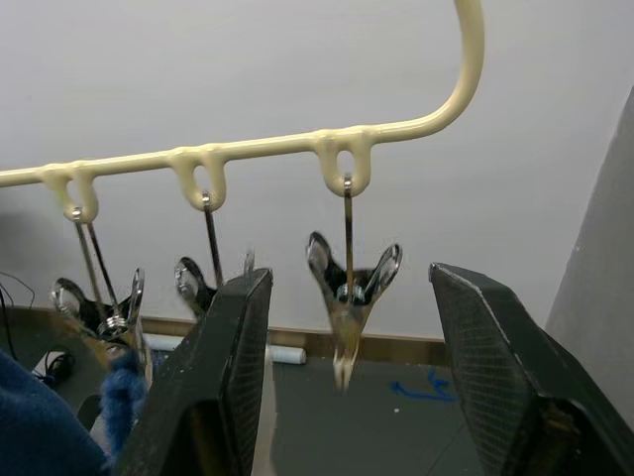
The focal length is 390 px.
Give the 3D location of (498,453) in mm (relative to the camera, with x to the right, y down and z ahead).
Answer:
(33, 39, 69)

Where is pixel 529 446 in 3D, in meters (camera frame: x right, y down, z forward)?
(0.035, 0.034, 0.062)

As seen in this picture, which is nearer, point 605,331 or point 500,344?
point 500,344

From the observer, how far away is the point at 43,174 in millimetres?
179

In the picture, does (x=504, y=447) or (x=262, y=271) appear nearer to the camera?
(x=504, y=447)

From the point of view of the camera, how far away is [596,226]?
677 millimetres

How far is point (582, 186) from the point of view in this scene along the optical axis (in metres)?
0.717

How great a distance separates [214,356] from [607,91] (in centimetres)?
79.3

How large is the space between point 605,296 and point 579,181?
212 millimetres

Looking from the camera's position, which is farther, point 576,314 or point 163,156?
point 576,314

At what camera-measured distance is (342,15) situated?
0.647 meters

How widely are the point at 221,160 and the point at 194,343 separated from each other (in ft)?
0.391

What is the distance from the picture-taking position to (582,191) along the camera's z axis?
72.1cm

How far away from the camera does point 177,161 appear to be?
0.568 feet

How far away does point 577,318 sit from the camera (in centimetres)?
74.6

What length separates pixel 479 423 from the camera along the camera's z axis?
0.248ft

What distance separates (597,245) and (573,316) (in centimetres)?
16.3

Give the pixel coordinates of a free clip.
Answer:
(348, 297)
